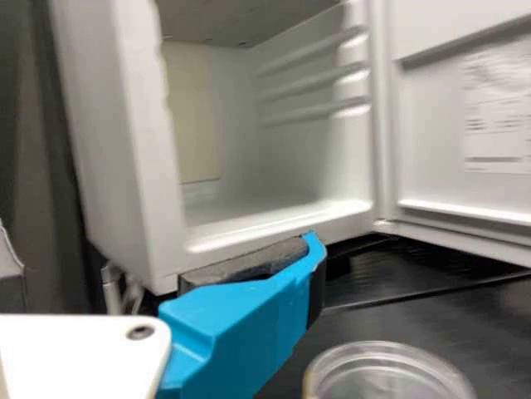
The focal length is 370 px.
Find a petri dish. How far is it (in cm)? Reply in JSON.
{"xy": [363, 369], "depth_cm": 25.1}
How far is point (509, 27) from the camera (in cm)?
30.7
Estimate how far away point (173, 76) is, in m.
0.620
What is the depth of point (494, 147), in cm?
34.0
